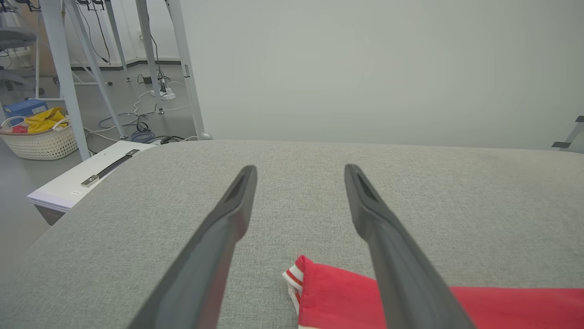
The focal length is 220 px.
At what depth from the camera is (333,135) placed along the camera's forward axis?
2.322 feet

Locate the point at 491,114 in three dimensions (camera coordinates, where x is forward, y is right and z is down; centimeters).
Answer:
(63.3, 59.1, -12.6)

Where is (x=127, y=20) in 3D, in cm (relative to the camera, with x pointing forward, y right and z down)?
(233.3, -178.1, -148.9)

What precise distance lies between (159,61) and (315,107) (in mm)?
2530

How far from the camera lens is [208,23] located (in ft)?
1.818

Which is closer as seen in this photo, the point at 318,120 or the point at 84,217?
the point at 84,217

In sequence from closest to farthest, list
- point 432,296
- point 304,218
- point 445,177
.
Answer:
1. point 432,296
2. point 304,218
3. point 445,177

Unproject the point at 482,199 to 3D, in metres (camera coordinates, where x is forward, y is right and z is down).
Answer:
(0.309, 0.275, 0.062)

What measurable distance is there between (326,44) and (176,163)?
452 millimetres

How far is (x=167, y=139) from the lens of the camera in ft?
3.739

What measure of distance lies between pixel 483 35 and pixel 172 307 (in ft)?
2.515

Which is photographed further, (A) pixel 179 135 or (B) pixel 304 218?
(A) pixel 179 135

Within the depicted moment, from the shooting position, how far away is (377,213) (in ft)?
0.249

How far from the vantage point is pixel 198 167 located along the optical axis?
372mm

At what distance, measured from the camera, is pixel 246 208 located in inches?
3.38

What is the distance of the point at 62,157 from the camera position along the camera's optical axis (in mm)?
996

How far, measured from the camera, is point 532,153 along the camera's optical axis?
45.8cm

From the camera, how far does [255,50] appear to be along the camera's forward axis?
58.2cm

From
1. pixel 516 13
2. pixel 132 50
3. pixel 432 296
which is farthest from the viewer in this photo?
pixel 132 50

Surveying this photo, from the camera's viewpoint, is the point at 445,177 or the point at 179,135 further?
the point at 179,135

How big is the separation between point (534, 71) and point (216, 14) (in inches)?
33.23

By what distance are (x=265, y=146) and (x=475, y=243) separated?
13.65 inches

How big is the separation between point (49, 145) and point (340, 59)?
4.144ft
